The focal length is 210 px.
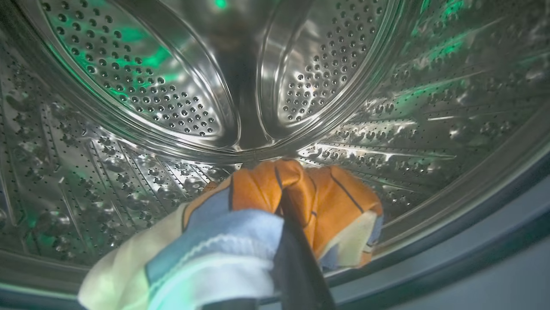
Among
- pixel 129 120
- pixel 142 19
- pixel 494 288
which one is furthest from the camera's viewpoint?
pixel 129 120

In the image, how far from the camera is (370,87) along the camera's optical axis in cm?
34.7

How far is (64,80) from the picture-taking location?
0.893 ft

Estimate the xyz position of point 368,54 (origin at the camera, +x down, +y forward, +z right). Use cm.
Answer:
(-15.0, 32.8, 14.9)

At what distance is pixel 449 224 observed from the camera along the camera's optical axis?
0.403 feet

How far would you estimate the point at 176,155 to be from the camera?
359 millimetres

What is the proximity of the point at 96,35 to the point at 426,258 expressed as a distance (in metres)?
0.411

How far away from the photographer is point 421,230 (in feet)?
0.440

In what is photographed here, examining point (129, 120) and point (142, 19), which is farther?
point (129, 120)

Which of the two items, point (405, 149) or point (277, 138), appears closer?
point (405, 149)

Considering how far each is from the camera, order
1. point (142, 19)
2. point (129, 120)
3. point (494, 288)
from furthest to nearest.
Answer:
point (129, 120) > point (142, 19) > point (494, 288)

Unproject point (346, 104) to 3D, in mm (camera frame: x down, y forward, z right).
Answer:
(-78, 369, 127)

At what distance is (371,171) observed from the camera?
0.284 meters

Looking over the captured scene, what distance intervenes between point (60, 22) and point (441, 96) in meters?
0.477

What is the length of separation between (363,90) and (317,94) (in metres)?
0.077

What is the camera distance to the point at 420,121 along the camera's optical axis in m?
0.261

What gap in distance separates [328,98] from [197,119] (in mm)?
229

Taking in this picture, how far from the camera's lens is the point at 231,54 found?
0.289m

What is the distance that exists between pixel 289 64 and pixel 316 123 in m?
0.120

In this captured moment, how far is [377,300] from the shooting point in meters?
0.130

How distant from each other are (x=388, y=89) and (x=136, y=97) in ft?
1.271

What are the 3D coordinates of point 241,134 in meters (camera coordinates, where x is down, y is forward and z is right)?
(-0.027, 0.384, -0.059)
